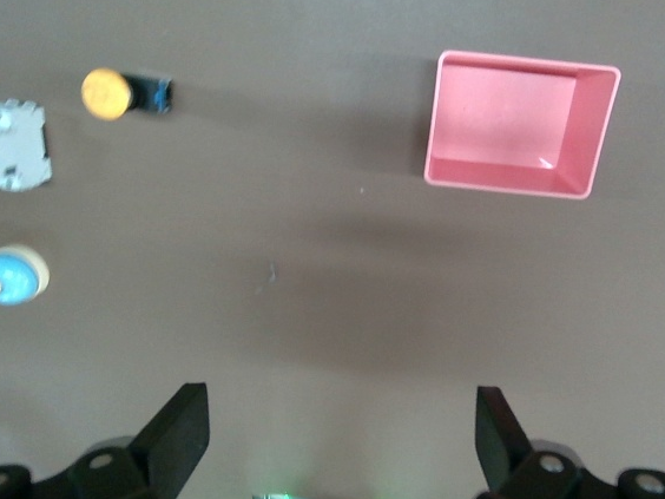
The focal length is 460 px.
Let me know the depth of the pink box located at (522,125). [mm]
442 millimeters
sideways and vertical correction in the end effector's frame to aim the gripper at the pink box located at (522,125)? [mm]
Right by 155 millimeters, then up by 130 millimeters
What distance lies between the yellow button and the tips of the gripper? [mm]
342 millimeters
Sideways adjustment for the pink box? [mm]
Right by 155 millimeters
